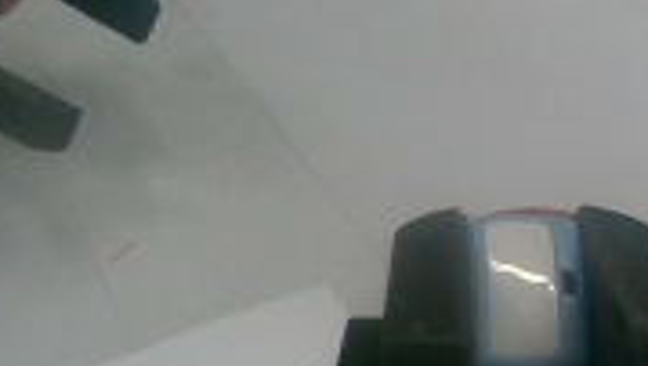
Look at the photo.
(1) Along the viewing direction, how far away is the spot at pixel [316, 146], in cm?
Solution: About 35.3 cm.
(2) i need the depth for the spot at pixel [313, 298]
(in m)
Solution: About 0.280 m.
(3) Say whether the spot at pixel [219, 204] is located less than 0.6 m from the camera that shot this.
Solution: Yes.
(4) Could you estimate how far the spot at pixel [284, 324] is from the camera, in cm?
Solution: About 27.2 cm.
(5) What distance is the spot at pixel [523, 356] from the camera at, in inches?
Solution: About 3.3 in.
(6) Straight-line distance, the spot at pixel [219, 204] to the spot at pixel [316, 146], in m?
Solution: About 0.052 m.
